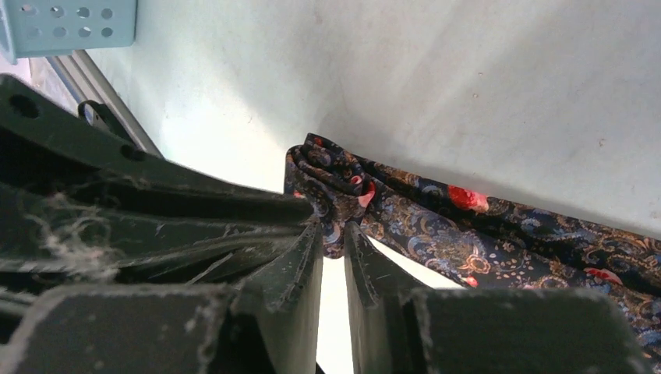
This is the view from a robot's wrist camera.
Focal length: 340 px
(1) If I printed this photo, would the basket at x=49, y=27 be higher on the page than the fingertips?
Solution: Yes.
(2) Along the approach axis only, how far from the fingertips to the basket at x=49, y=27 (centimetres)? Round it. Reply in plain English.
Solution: The axial distance from the jaws to the basket is 15 cm.
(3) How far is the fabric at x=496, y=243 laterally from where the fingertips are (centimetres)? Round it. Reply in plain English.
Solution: The lateral move that lines the hand up with the fabric is 7 cm right.
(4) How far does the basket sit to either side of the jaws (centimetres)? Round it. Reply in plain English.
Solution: Measured left/right from the fingertips, the basket sits 20 cm left.
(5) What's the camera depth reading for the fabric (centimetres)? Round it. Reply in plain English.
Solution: The image puts the fabric at a depth of 14 cm.
